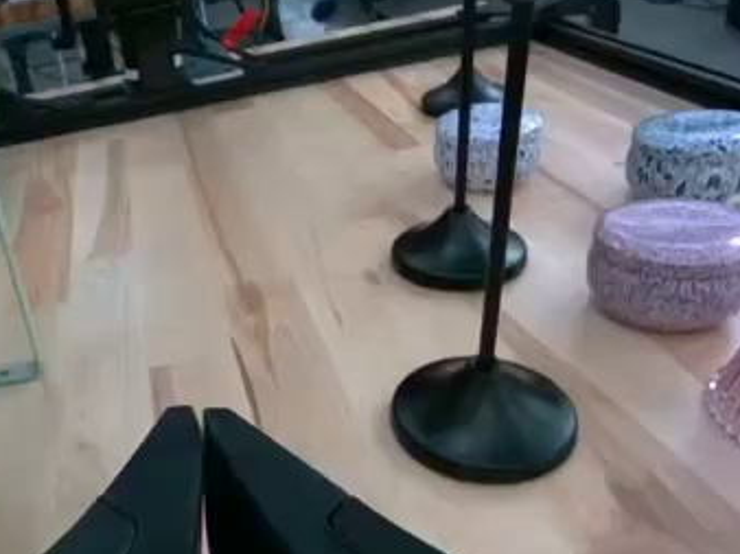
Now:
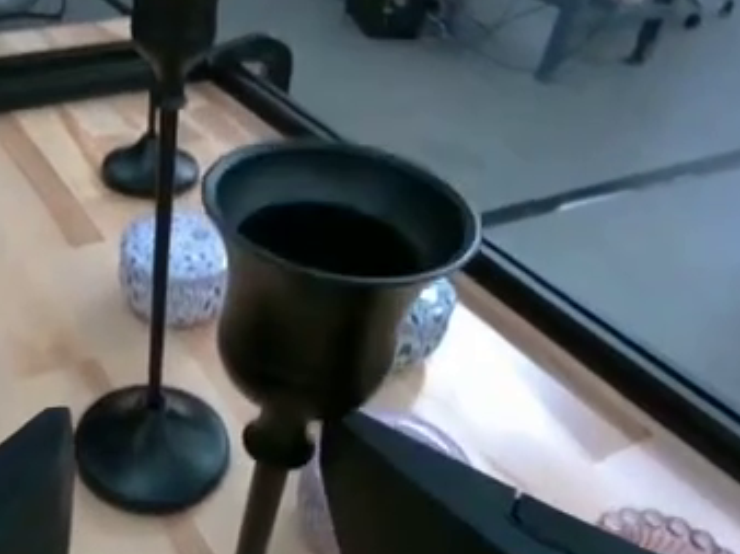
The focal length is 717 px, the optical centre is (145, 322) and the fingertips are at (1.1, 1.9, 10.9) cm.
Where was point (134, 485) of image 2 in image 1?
[442, 259]
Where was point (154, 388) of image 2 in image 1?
[459, 202]
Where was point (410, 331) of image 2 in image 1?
[718, 162]
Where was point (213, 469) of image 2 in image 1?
[512, 261]
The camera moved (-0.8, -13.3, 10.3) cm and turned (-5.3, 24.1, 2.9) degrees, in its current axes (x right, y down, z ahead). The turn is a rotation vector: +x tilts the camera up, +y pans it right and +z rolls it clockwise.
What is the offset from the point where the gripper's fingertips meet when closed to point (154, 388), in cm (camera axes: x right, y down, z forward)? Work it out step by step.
Same point in image 1: (459, 202)
Lens distortion: small
Corrected for the turn = (459, 202) rotated by (5.3, -24.1, -2.9) degrees = (135, 137)
Parallax in y = 137 - 388 = -251 px
Pixels from centre = 137 - 322 = -185 px
Depth = (focal length * move down - pixels from centre * move ahead) / parallax = (717 * (-13.3) - (-185) * 10.3) / (-251) = (-9536.1 - (-1905.5)) / (-251) = -7630.6 / (-251) = 30.4 cm
Right of the camera = (x - centre x) * depth / focal length = (154 - 145) * 30.4 / 717 = 0.4 cm
Down from the camera = (y - centre y) * depth / focal length = (388 - 322) * 30.4 / 717 = 2.8 cm
From the fingertips = (right, down, depth) - fingertips = (0.4, 2.8, 30.4) - (1.1, 1.9, 10.9) = (-0.7, 0.9, 19.5) cm
Between the fingers? no
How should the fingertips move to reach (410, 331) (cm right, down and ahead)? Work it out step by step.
Same point in image 1: (718, 162)
Lens distortion: small
Corrected for the turn = (718, 162) rotated by (5.3, -24.1, -2.9) degrees = (330, 111)
Parallax in y = 111 - 331 = -220 px
Pixels from centre = 111 - 322 = -211 px
Depth = (focal length * move down - pixels from centre * move ahead) / parallax = (717 * (-13.3) - (-211) * 10.3) / (-220) = (-9536.1 - (-2173.3)) / (-220) = -7362.8 / (-220) = 33.5 cm
Right of the camera = (x - centre x) * depth / focal length = (410 - 145) * 33.5 / 717 = 12.4 cm
Down from the camera = (y - centre y) * depth / focal length = (331 - 322) * 33.5 / 717 = 0.4 cm
From the fingertips = (right, down, depth) - fingertips = (12.4, 0.4, 33.5) - (1.1, 1.9, 10.9) = (11.3, -1.5, 22.6) cm
Between the fingers? no
